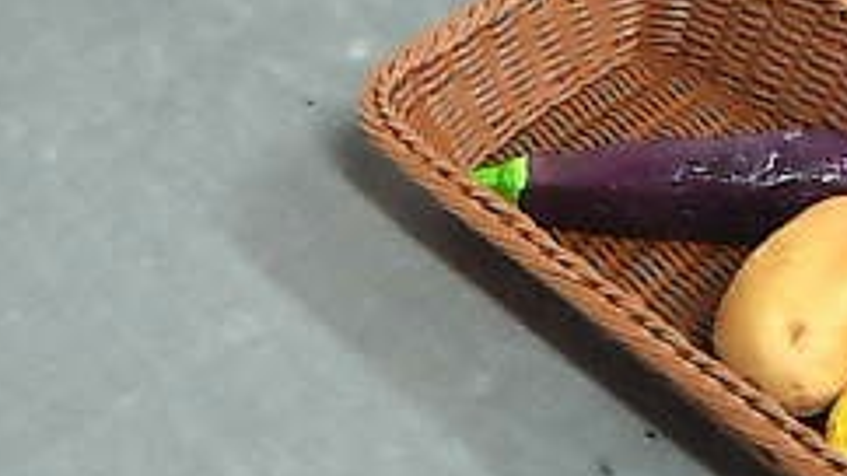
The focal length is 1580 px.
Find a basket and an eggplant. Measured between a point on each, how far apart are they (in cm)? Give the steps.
Basket: at (561, 8), depth ≈ 69.1 cm
Eggplant: at (701, 180), depth ≈ 62.9 cm
Offset across the image ≈ 9.7 cm
Depth offset = 69.1 − 62.9 = 6.2 cm
Total distance = √(offset across the image² + depth offset²) = √(9.7² + 6.2²) = 11.5 cm
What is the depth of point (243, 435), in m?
0.632
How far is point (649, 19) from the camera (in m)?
0.726
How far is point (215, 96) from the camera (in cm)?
74.5
